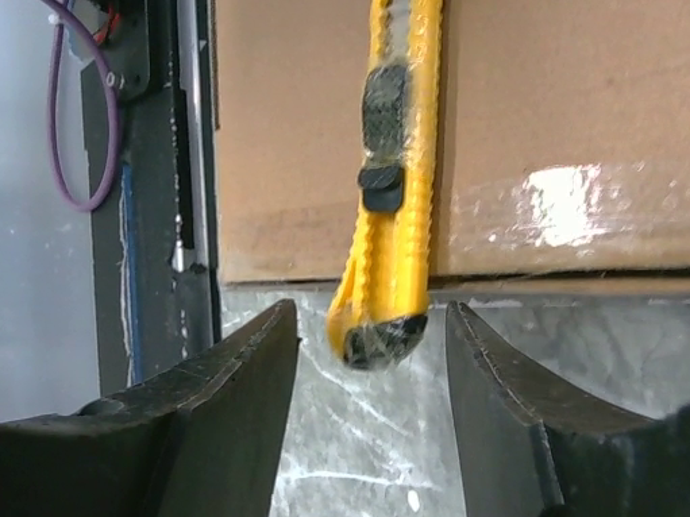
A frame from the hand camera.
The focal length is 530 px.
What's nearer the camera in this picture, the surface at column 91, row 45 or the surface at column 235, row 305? the surface at column 235, row 305
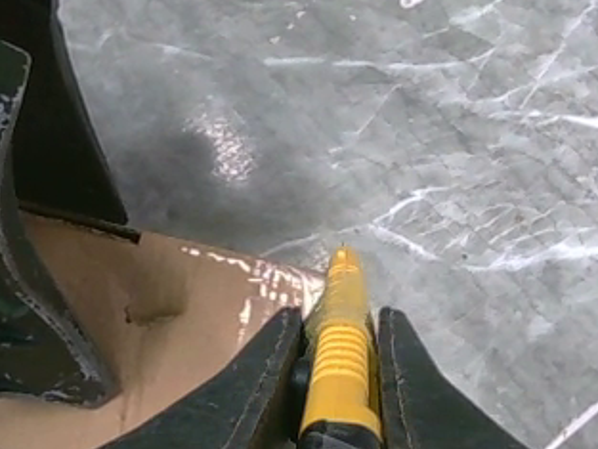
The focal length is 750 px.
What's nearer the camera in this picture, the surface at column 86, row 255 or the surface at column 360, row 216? the surface at column 86, row 255
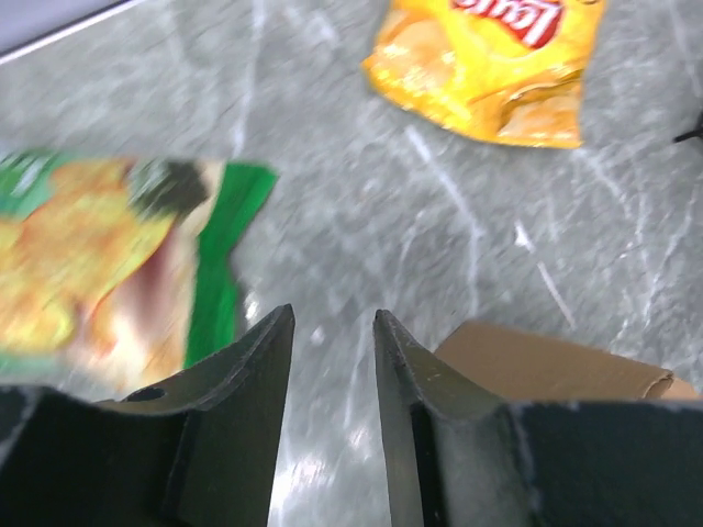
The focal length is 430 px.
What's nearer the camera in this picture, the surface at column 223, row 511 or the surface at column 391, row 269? the surface at column 223, row 511
